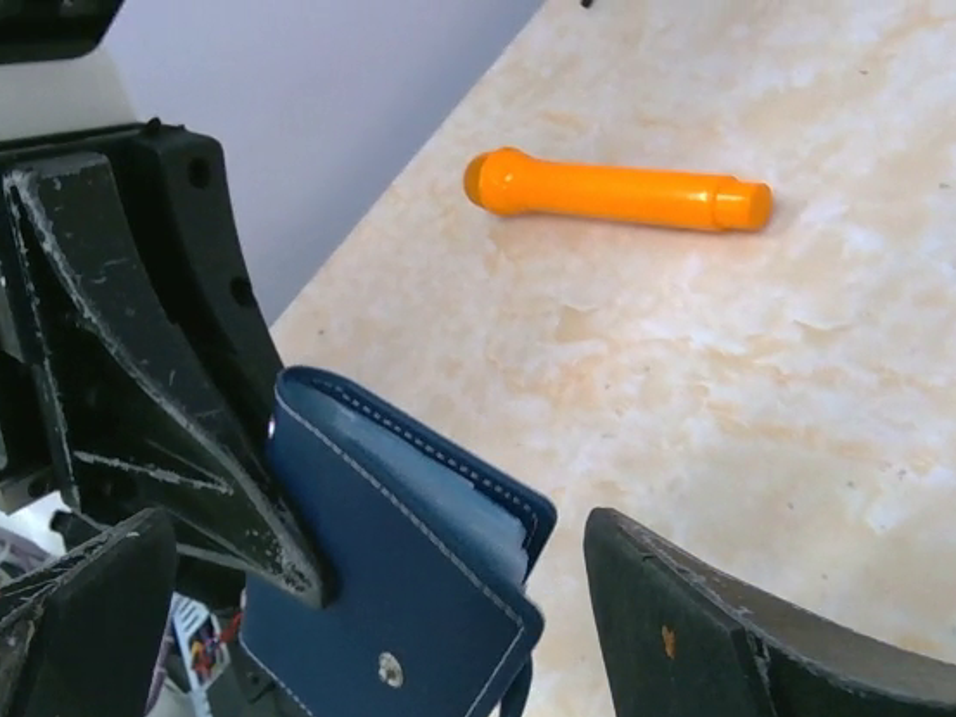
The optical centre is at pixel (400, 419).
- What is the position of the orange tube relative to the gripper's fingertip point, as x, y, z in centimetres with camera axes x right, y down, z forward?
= (8.8, -18.8, 37.7)
